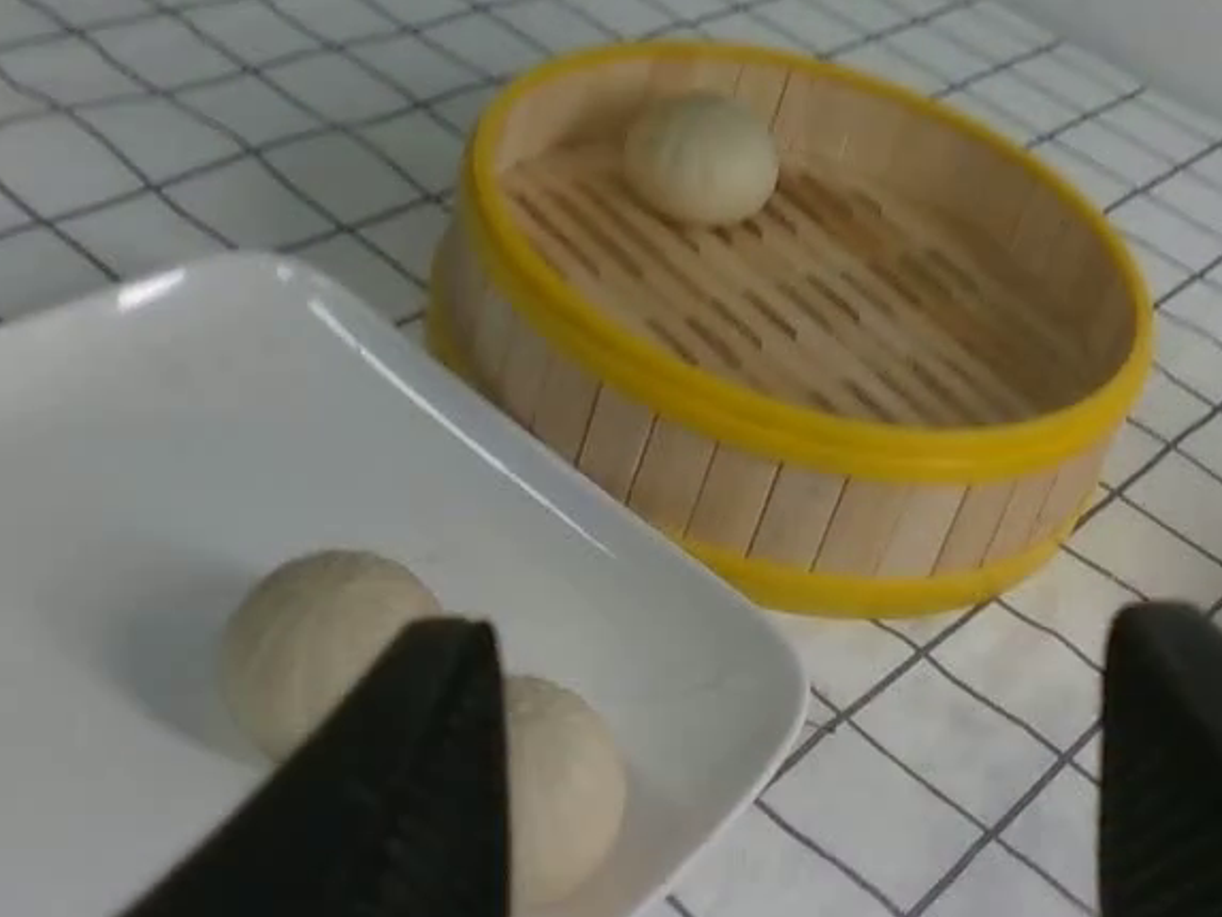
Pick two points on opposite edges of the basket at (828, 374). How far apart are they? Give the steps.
Real span ≈ 22.3 cm
Opposite edges: (504, 92), (1077, 514)
Span in pixels = √((1077 - 504)² + (514 - 92)²) = 712 px
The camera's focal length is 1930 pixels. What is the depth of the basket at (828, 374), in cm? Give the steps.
Depth = focal length · real span / span in pixels = 1930 · 22.3 / 712 = 60.4 cm
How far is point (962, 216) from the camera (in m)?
0.69
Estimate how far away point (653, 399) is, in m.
0.52
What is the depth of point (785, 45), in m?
0.85
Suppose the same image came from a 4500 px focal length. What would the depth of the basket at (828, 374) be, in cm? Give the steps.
Depth = focal length · real span / span in pixels = 4500 · 22.3 / 712 = 140.9 cm
